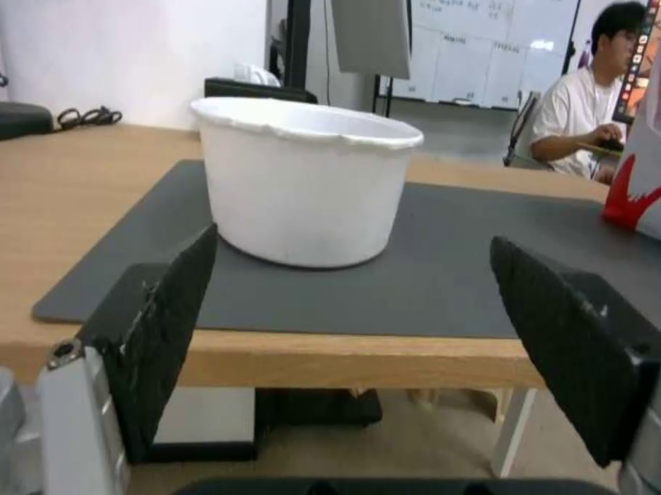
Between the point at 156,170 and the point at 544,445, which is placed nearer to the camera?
the point at 156,170

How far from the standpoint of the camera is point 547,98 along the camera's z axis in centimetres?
203.3

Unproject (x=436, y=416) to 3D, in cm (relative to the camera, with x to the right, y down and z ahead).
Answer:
(40.6, 48.5, 135.1)

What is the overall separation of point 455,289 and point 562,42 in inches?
138.43

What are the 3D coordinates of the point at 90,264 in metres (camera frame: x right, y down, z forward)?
(-0.201, 0.011, 0.290)

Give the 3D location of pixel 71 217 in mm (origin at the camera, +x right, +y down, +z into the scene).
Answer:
(-273, -24, 367)

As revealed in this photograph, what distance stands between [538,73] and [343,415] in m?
2.982

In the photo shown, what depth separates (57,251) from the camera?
1.010 ft

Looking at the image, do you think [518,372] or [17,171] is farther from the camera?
[17,171]

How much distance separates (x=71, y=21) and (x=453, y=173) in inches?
33.85

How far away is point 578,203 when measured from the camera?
694 millimetres

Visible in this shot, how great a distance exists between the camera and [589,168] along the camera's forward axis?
68.06 inches

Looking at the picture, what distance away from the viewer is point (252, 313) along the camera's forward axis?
10.65 inches

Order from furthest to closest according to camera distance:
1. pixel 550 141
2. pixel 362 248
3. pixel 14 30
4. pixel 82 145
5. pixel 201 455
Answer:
pixel 550 141 > pixel 201 455 > pixel 14 30 > pixel 82 145 > pixel 362 248

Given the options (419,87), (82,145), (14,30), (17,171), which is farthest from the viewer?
(419,87)

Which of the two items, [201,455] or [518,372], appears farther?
[201,455]

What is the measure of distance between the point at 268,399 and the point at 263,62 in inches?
32.42

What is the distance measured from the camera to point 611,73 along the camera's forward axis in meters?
1.953

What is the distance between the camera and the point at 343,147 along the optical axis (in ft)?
0.938

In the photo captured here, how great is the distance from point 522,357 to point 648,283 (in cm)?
26.0

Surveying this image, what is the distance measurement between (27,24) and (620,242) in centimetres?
114.2

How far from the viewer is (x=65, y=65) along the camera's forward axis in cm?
75.5

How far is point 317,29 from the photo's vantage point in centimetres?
285.5
